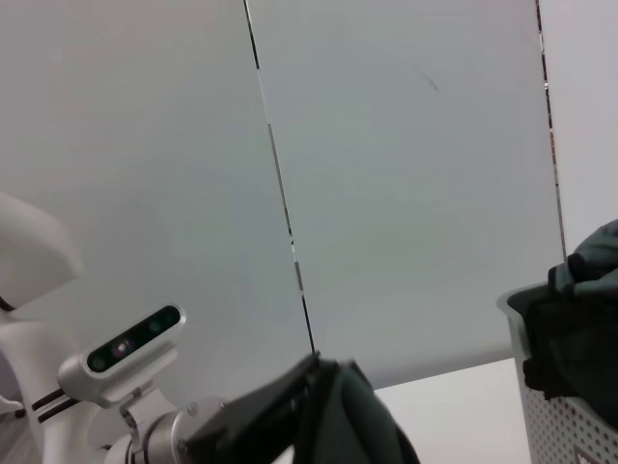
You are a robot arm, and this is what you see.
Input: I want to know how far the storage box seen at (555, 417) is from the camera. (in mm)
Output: 475 mm
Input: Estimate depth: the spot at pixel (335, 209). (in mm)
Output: 814 mm
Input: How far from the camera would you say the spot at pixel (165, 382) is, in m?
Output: 0.814 m
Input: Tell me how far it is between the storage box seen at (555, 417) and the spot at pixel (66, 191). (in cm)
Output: 61.9 cm
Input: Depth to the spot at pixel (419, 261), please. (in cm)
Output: 84.1 cm
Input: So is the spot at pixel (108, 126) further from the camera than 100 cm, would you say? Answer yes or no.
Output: No
